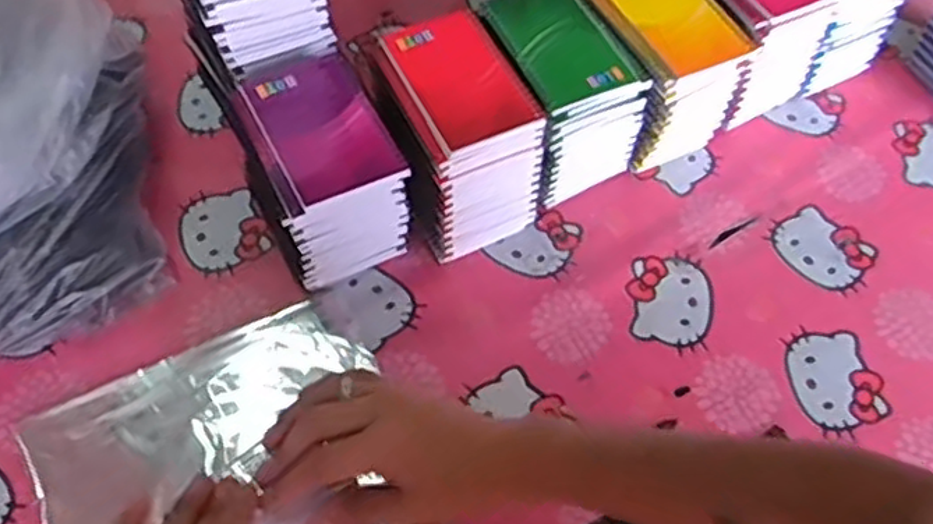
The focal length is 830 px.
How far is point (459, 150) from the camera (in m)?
0.650
